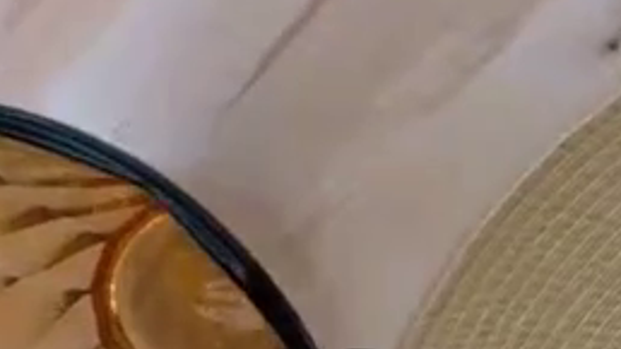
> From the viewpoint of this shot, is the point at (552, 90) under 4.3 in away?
No
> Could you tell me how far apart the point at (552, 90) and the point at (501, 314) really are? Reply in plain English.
It comes to 2.6 in.
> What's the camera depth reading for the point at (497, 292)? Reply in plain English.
9.1 in or so.
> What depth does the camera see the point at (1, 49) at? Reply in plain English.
Somewhere near 9.4 in.
